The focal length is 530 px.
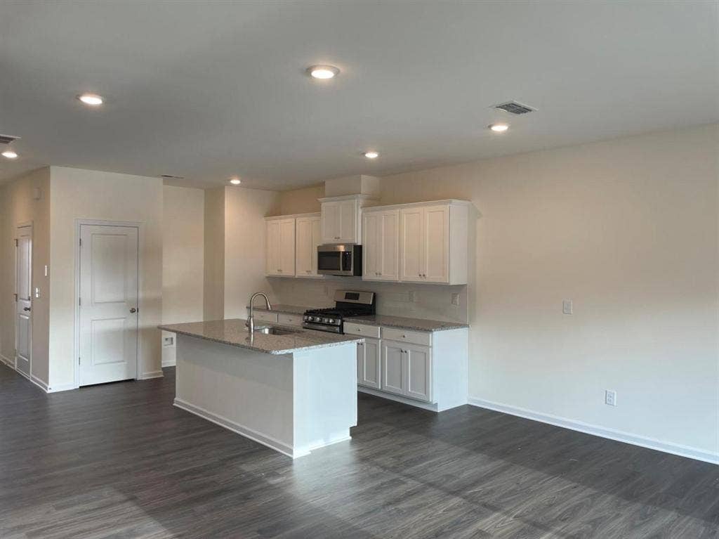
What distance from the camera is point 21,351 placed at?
23.2 ft

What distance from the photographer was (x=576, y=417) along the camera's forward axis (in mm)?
4785

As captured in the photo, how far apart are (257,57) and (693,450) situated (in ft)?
13.8

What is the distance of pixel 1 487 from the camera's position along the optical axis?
11.5ft

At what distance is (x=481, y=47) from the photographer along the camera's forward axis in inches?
103

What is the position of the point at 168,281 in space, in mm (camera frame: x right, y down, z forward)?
(-2752, 172, 7625)

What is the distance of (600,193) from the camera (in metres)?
4.64

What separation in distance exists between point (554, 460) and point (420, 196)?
10.5ft

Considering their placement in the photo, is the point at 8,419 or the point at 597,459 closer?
the point at 597,459

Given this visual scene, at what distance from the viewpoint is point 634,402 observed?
4422 millimetres

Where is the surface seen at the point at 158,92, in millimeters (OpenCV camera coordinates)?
(-1267, -1114, 3338)

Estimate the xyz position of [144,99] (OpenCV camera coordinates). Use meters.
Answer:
(-1.41, -1.12, 3.48)

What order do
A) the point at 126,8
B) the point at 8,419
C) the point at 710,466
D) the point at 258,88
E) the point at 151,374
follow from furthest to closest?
the point at 151,374 > the point at 8,419 > the point at 710,466 > the point at 258,88 > the point at 126,8

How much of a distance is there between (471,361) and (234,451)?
2.66 metres

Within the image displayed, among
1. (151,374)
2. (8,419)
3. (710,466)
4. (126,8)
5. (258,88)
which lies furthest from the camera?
(151,374)

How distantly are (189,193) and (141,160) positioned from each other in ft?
7.26

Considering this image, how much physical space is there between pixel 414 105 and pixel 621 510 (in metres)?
2.89

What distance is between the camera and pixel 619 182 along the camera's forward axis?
4520mm

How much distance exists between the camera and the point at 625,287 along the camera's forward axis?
14.7ft

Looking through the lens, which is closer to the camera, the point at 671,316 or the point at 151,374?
the point at 671,316

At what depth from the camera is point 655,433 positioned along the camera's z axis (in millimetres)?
4309

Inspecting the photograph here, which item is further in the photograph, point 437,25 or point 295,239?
point 295,239

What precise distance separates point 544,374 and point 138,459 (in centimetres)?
359
